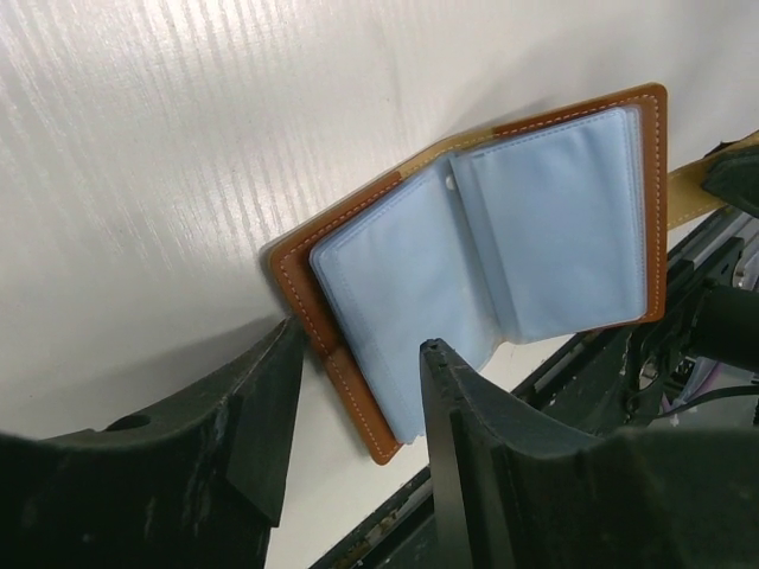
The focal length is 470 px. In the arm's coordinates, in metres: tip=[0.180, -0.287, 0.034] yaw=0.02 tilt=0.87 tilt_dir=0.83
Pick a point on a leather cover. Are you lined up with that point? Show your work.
Leather cover: pixel (291, 267)
Where the gripper would land if it went straight down: (347, 340)
Offset right in the picture ≈ -0.016 m
Offset up in the picture ≈ 0.026 m
Picture right, in the arm's axes = (cos(yaw), sin(yaw)) = (cos(0.02), sin(0.02)) = (1.000, 0.020)
Picture up, in the arm's axes = (-sin(yaw), cos(yaw)) = (-0.020, 1.000)
Move = offset right × picture right + offset up × picture up = -0.016 × (1.000, 0.020) + 0.026 × (-0.020, 1.000) = (-0.017, 0.026) m
Target = tip + move = (0.180, -0.287) + (-0.017, 0.026) = (0.163, -0.261) m
Length of the move = √((-0.017)² + 0.026²) = 0.031 m
Lined up (within 0.02 m)? 0.031 ≥ 0.02, so no
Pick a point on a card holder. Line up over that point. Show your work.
Card holder: pixel (394, 269)
Where the gripper would land if it went straight down: (347, 340)
Offset right in the picture ≈ 0.019 m
Offset up in the picture ≈ 0.022 m
Picture right, in the arm's axes = (cos(yaw), sin(yaw)) = (cos(0.02), sin(0.02)) = (1.000, 0.020)
Picture up, in the arm's axes = (-sin(yaw), cos(yaw)) = (-0.020, 1.000)
Move = offset right × picture right + offset up × picture up = 0.019 × (1.000, 0.020) + 0.022 × (-0.020, 1.000) = (0.019, 0.022) m
Target = tip + move = (0.180, -0.287) + (0.019, 0.022) = (0.199, -0.265) m
Length of the move = √(0.019² + 0.022²) = 0.029 m
Lined up before moving (within 0.02 m)? 0.029 ≥ 0.02, so no
